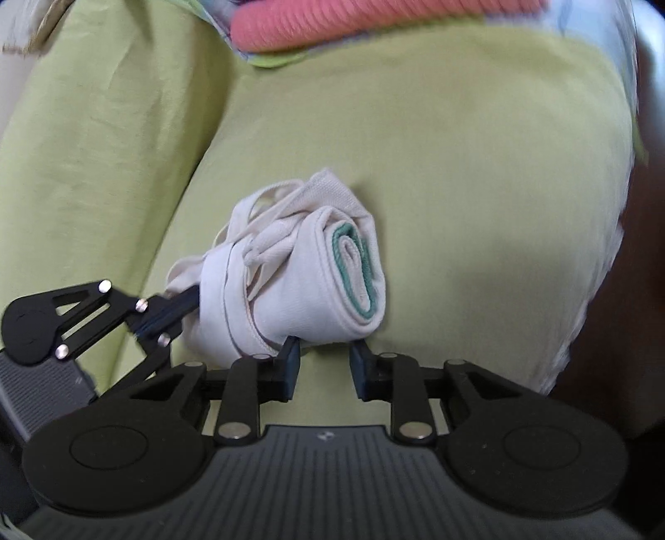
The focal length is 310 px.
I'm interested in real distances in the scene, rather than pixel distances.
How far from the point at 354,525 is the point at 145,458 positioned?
40 millimetres

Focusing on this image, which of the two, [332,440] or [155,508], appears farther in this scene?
[332,440]

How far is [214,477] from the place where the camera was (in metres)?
0.044

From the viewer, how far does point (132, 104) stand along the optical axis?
43.3cm

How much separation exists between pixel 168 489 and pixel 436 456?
5.0 centimetres

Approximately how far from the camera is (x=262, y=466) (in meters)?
0.048

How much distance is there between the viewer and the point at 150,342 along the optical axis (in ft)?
0.536

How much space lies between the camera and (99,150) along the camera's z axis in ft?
1.354

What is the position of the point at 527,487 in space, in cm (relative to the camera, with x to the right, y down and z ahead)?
(3.6, 3.7, 3.5)

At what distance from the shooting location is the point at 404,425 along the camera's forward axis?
0.060m

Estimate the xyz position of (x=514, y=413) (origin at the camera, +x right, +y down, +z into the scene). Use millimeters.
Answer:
(45, 32, 56)

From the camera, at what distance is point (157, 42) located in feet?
1.423

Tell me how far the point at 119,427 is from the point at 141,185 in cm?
54.8

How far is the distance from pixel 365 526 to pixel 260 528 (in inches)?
0.62

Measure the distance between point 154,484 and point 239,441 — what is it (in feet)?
0.069

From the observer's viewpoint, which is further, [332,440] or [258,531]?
[332,440]

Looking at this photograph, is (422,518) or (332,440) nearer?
(422,518)

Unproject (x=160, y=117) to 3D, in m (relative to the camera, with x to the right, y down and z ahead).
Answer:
(-0.309, -0.306, 0.475)

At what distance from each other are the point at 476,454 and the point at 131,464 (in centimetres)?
6.6

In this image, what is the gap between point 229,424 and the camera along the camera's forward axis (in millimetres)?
60

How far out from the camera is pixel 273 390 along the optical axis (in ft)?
0.305
